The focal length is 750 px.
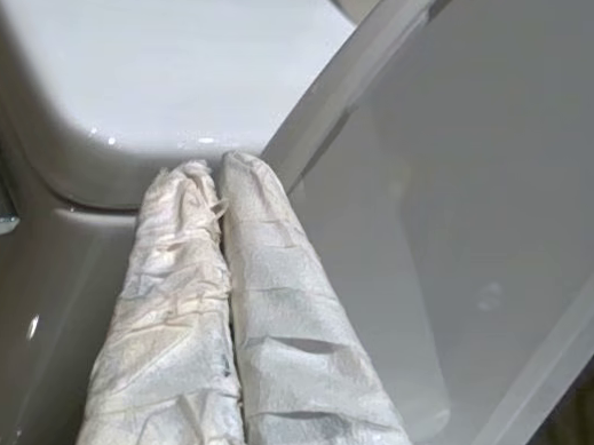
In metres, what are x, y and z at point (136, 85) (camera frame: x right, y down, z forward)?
(-0.056, -0.049, 0.255)

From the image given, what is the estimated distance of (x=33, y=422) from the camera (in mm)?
326

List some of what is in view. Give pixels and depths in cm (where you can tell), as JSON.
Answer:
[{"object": "tank", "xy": [141, 40], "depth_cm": 27.9}, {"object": "raised lid", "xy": [552, 143]}]

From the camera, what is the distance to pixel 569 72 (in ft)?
1.11

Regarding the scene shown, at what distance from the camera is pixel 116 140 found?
23.4 centimetres

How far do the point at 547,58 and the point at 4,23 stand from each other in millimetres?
214

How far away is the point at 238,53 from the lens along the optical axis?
0.30 metres

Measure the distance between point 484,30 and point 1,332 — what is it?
0.22m

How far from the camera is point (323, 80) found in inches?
9.37

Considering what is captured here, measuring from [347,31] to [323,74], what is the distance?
0.445 feet

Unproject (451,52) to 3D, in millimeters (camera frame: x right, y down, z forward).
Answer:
(52, -61, 279)

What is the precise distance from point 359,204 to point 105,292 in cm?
10.7

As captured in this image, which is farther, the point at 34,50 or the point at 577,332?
the point at 577,332

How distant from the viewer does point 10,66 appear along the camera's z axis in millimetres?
256

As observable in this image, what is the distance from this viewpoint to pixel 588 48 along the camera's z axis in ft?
1.09

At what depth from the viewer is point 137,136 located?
237 mm

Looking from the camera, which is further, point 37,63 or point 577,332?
point 577,332
